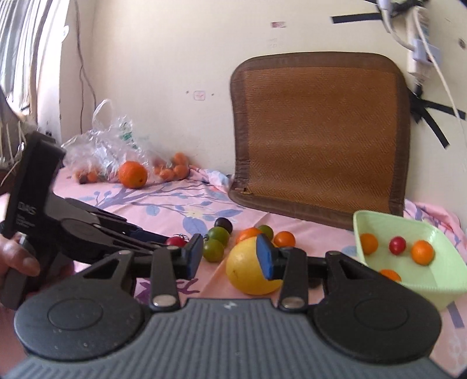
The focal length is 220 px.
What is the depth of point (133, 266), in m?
0.081
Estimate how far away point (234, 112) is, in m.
0.474
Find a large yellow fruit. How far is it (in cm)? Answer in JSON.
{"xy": [244, 271], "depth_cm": 19.3}
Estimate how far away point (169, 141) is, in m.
0.600
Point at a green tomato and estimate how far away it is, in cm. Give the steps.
Pixel: (218, 233)
Edge pixels: (209, 230), (228, 239)
Size in pixels = √((228 − 209)² + (239 − 230)²) = 21 px
True size ≈ 2.8 cm
Depth = focal length × true size ÷ size in pixels = 220 × 2.8 ÷ 21 = 29.3 cm
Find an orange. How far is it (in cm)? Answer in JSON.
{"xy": [132, 173], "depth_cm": 45.2}
